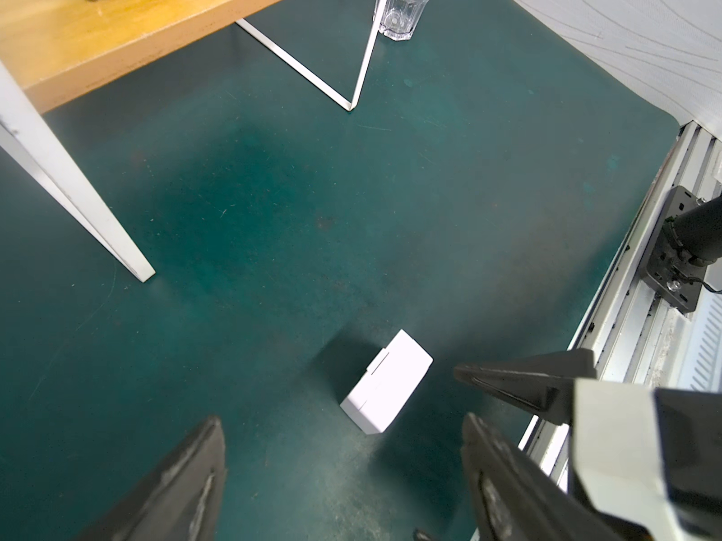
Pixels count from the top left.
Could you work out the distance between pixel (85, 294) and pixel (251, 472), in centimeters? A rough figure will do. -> 18 cm
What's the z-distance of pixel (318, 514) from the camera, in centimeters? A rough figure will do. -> 22 cm
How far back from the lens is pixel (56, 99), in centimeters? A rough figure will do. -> 11 cm
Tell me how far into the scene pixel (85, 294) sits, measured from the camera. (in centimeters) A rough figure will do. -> 22 cm
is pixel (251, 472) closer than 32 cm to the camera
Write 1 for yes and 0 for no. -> 1
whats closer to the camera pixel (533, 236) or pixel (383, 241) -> Pixel (383, 241)
